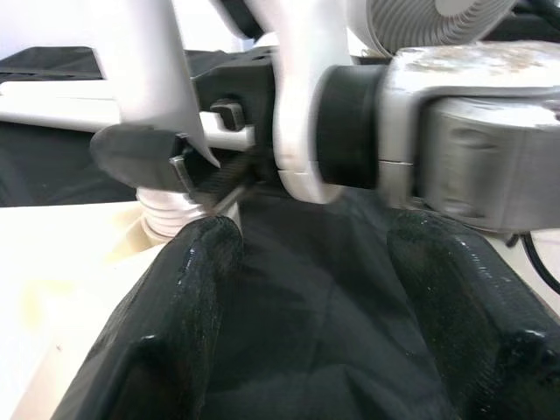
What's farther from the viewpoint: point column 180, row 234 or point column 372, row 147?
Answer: Point column 372, row 147.
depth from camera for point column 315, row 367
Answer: 15.2 centimeters.
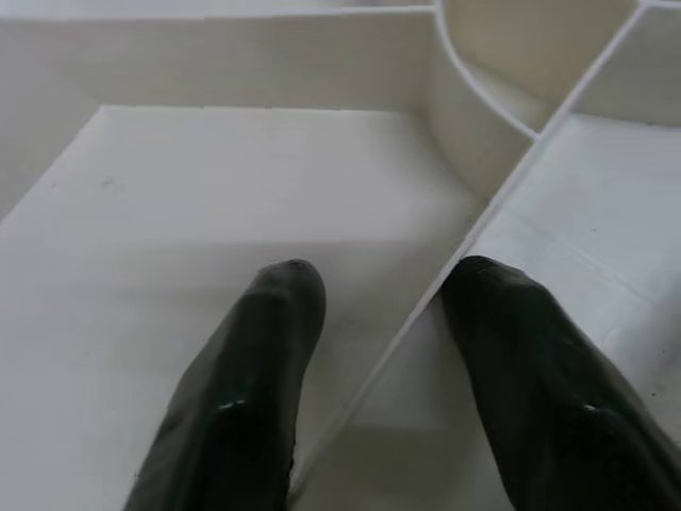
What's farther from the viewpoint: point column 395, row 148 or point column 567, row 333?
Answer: Point column 395, row 148.
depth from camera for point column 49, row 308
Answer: 12.8 centimeters.
